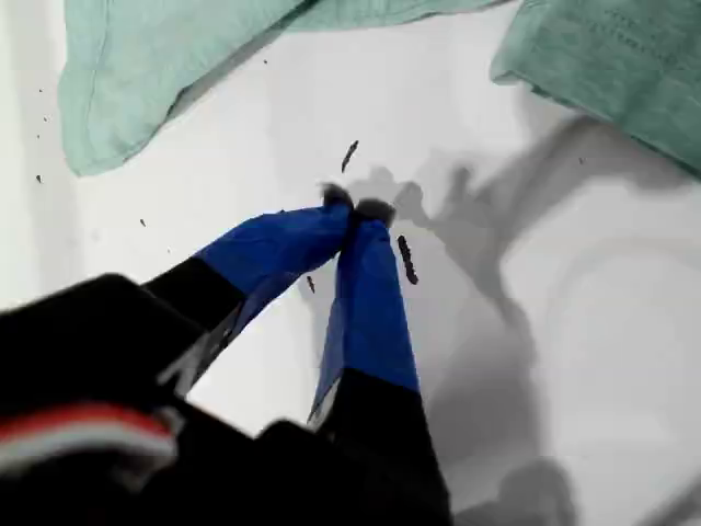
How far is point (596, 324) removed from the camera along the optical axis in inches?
6.39

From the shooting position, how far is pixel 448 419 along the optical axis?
0.19 metres

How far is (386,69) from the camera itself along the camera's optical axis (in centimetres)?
17.9

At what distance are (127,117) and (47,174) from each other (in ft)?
0.25

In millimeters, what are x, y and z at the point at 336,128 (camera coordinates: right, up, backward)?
(-4, 48, -192)

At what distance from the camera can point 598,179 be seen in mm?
156

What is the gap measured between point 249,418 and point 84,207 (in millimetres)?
129

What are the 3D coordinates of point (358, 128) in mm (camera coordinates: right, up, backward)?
(4, 47, -188)

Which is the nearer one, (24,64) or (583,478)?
(583,478)

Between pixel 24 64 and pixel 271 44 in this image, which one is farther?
pixel 24 64

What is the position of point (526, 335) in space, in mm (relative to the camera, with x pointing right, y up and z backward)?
(57, -23, -172)

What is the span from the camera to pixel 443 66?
0.17 m

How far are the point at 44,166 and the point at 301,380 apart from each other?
0.566ft

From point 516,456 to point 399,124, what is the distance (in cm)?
11.8

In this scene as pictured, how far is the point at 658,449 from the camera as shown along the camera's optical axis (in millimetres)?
160

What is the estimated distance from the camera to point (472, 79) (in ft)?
0.55

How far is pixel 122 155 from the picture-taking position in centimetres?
24.0

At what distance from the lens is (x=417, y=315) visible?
188 mm

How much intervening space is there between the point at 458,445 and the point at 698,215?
0.10 m

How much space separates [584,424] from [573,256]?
0.173 ft

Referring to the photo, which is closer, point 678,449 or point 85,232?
point 678,449
